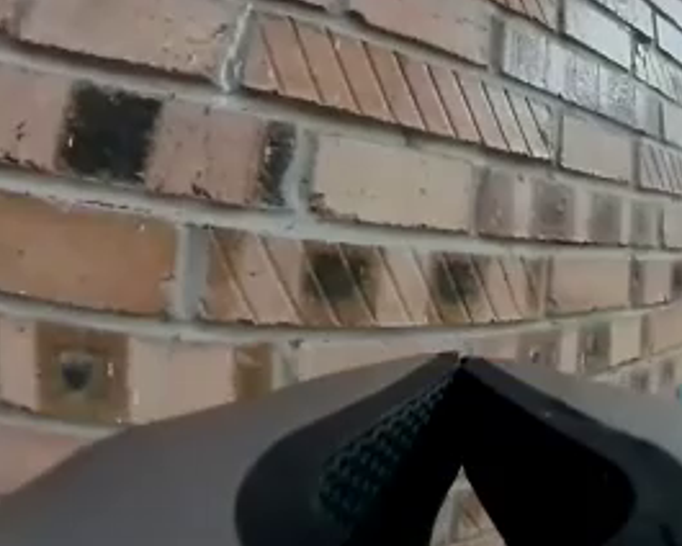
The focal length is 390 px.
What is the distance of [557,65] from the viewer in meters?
0.256

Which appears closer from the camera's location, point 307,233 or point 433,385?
point 433,385

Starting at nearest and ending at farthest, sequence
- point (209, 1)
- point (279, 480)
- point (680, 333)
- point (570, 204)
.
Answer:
point (279, 480) → point (209, 1) → point (570, 204) → point (680, 333)

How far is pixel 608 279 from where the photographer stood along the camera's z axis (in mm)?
305

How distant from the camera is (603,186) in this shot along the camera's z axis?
0.291 m

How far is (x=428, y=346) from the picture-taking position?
258 millimetres

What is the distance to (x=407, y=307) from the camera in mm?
250

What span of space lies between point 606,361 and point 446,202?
9.16 inches

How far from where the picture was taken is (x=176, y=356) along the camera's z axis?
0.218 metres

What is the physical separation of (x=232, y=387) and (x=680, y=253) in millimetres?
464

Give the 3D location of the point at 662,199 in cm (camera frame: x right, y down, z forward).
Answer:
(34.3, -6.1, 32.2)

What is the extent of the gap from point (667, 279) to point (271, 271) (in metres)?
0.406

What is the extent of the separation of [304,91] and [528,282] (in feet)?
0.688

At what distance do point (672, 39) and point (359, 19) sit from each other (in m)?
0.433

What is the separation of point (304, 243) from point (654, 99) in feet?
1.311

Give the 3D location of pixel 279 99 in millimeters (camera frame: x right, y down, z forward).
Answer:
(-39, -94, 209)

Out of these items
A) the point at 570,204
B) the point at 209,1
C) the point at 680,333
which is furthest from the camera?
the point at 680,333

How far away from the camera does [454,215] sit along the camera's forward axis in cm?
24.9

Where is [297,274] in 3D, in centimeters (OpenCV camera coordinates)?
(-2.4, 0.1, 22.8)

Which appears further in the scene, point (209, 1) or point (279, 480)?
point (209, 1)

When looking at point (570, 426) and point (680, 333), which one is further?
point (680, 333)

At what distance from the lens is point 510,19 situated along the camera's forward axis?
0.237m

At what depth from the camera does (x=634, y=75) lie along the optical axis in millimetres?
288
